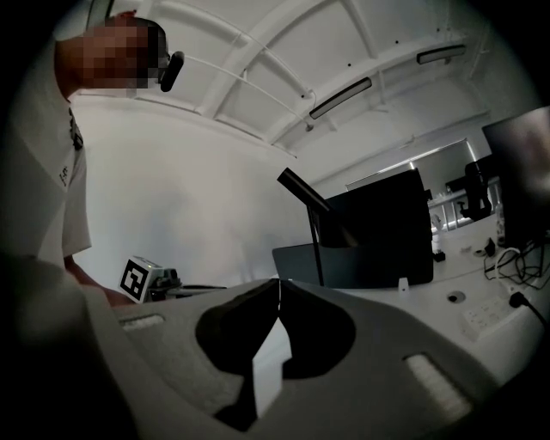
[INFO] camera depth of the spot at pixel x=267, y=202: 2.33 metres
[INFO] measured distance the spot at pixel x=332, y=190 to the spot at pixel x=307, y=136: 1.66 metres
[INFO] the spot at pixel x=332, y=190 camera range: 3.35 metres
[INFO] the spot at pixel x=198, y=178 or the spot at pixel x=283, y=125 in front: the spot at pixel x=198, y=178
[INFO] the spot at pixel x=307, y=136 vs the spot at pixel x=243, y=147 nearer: the spot at pixel x=243, y=147
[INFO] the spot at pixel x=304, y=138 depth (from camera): 3.33 metres
